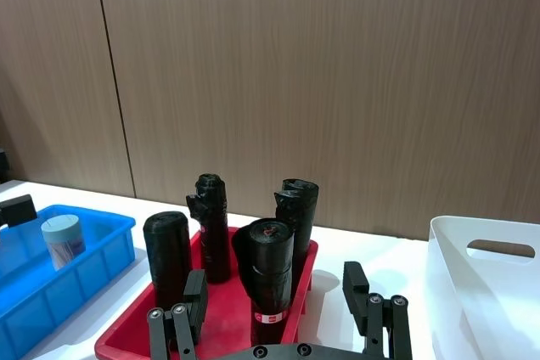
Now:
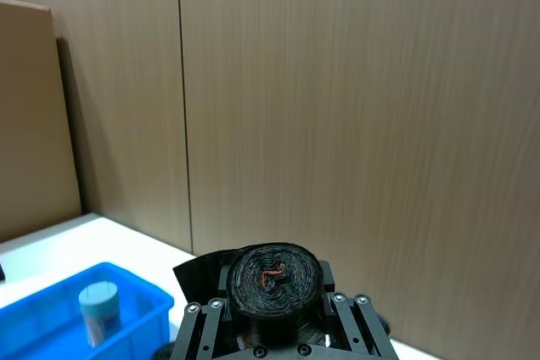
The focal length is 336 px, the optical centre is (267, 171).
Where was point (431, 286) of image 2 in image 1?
[344, 177]
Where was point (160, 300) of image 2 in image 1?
[120, 222]
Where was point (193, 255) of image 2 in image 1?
[137, 199]
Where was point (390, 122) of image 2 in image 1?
[302, 47]
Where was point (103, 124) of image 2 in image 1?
[16, 80]
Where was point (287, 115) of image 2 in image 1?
[215, 51]
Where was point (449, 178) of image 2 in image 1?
[349, 88]
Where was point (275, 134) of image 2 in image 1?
[206, 69]
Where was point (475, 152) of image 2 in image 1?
[366, 64]
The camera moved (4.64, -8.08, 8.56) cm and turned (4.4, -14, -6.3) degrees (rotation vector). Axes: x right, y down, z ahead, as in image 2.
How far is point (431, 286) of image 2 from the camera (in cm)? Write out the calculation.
Match in image 1: (344, 177)
Lens distortion: small
Without the rotation = (344, 177) rotated by (-4.4, 14, 6.3) degrees = (435, 219)
Disparity in y = 219 - 286 = -67 px
Pixels from centre = 219 - 171 = 48 px
Depth = (focal length × move down - pixels from centre × move ahead) / disparity = (336 × (-8.08) - 48 × 8.56) / (-67) = (-2714.88 - 410.88) / (-67) = -3125.76 / (-67) = 46.7 cm
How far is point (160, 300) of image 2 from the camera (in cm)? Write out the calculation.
Match in image 1: (120, 222)
Lens distortion: small
Without the rotation = (120, 222) rotated by (-4.4, 14, 6.3) degrees = (203, 233)
Disparity in y = 233 - 300 = -67 px
Pixels from centre = 233 - 171 = 62 px
Depth = (focal length × move down - pixels from centre × move ahead) / disparity = (336 × (-8.08) - 62 × 8.56) / (-67) = (-2714.88 - 530.72) / (-67) = -3245.6 / (-67) = 48.4 cm
